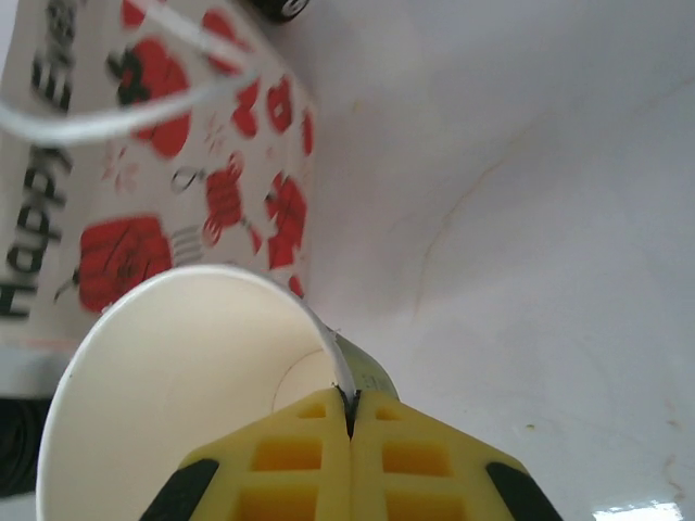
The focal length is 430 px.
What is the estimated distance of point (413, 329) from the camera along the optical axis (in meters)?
0.328

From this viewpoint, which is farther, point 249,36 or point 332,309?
point 332,309

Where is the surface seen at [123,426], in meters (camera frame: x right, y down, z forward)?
(-0.065, 0.048, 0.124)

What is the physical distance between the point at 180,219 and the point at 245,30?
5.47 inches

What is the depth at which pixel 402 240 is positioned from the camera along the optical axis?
0.342 metres

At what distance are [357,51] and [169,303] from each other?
1.121 feet

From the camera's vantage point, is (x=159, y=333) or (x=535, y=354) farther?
(x=535, y=354)

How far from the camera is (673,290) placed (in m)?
0.272

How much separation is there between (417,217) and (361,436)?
0.930 ft

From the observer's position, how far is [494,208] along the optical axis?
32.1 centimetres

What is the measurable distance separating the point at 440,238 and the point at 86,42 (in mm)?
251

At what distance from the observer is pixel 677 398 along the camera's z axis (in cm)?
26.3

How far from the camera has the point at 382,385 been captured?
0.116m

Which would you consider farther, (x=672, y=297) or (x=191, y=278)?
(x=672, y=297)

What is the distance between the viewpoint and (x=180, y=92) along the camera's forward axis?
219 mm

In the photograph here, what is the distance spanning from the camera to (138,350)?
121 millimetres

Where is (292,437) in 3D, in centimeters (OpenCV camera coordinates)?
(-0.9, 3.0, 7.1)

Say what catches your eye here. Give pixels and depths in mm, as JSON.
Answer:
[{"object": "coffee cup", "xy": [185, 380], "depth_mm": 138}]
